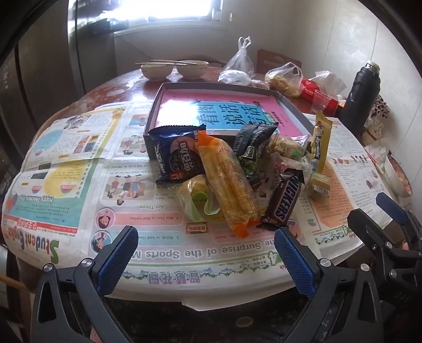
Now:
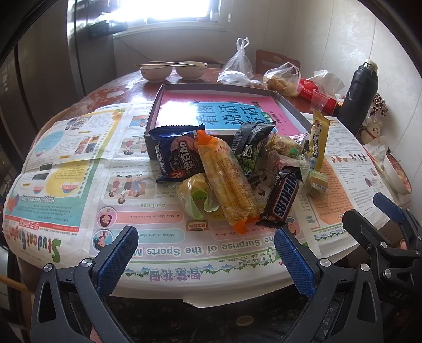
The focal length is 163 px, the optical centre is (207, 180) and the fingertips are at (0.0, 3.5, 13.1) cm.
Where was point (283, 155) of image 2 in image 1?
[285, 156]
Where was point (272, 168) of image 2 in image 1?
[273, 170]
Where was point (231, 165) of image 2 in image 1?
[232, 167]
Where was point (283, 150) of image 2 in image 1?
[286, 151]
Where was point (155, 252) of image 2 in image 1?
[154, 255]
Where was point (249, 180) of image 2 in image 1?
[250, 182]
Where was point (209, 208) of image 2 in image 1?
[209, 211]
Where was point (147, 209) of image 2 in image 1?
[146, 211]
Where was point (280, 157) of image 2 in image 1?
[282, 158]
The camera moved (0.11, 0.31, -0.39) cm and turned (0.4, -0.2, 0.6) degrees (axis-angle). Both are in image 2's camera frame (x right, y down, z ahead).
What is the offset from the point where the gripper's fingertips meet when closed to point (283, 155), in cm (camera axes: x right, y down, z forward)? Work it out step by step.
Match in image 1: (285, 156)
Lens distortion: small
Without the rotation = (285, 156) rotated by (-0.4, 0.2, -0.6) degrees = (285, 156)
Shift in x = 285 - 283 = 2 px, too small to triangulate
Depth by eye ≈ 19.4 cm
Right of the camera ≈ 9.9 cm
Down from the camera ≈ -3.3 cm
Offset = (right, down, depth) - fingertips = (9.9, -3.3, 19.4) - (0.0, 3.5, 13.1) = (9.9, -6.8, 6.3) cm
Between the fingers? no
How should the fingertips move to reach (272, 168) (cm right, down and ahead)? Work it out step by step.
Match in image 1: (273, 170)
Lens distortion: small
Without the rotation = (273, 170) rotated by (-0.4, 0.2, -0.6) degrees = (274, 170)
Shift in x = 274 - 272 = 2 px, too small to triangulate
Depth by eye ≈ 18.9 cm
Right of the camera ≈ 7.9 cm
Down from the camera ≈ -1.4 cm
Offset = (right, down, depth) - fingertips = (7.9, -1.4, 18.9) - (0.0, 3.5, 13.1) = (7.9, -4.9, 5.8) cm
Between the fingers? no
